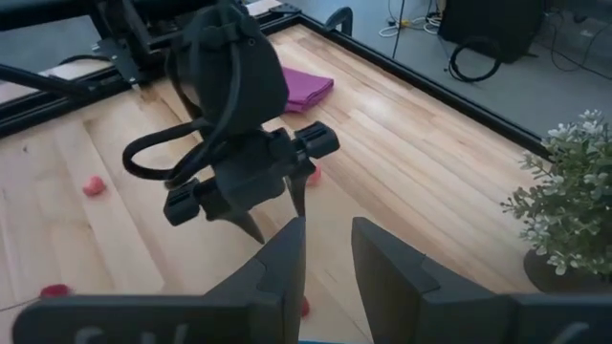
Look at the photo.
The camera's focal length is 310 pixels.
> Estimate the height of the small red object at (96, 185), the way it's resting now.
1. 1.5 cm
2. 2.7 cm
1.
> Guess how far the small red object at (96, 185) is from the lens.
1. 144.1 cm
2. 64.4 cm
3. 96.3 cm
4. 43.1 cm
4.
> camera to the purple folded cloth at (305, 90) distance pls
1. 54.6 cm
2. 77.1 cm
1.
